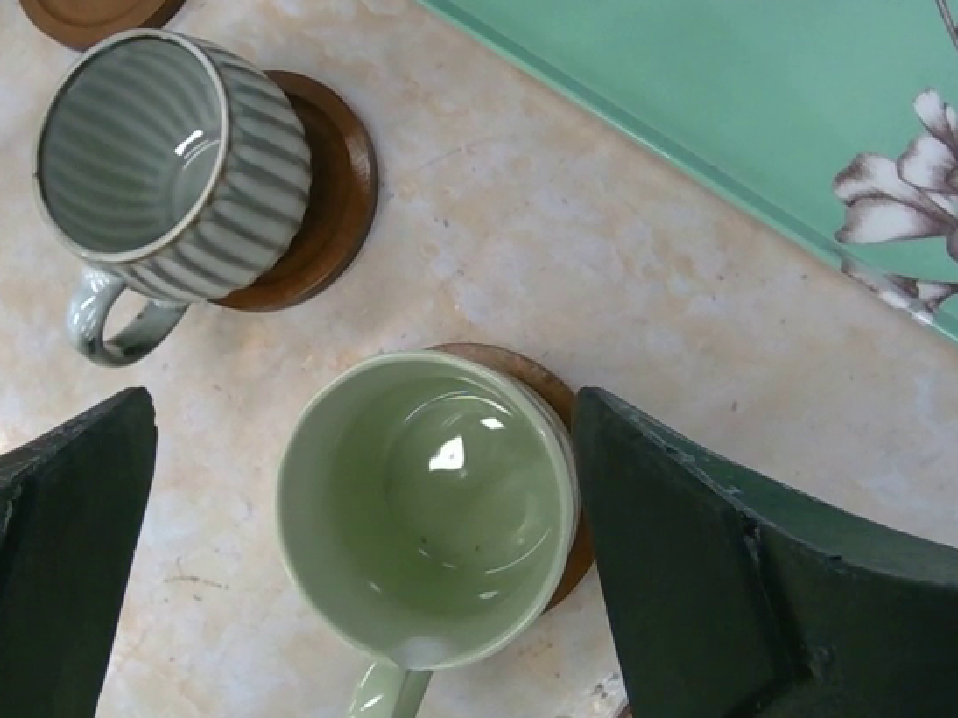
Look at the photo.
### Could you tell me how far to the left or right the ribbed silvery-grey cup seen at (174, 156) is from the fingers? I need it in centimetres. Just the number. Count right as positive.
-9

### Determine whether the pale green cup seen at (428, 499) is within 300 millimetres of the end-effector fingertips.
yes

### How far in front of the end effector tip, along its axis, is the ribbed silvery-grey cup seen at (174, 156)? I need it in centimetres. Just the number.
18

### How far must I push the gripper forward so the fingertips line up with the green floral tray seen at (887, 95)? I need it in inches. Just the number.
6

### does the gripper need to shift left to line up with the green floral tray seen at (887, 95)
no

